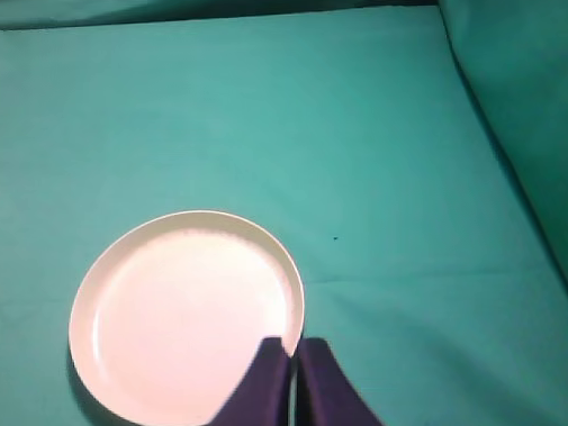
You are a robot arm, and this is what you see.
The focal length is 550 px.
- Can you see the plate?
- Yep.
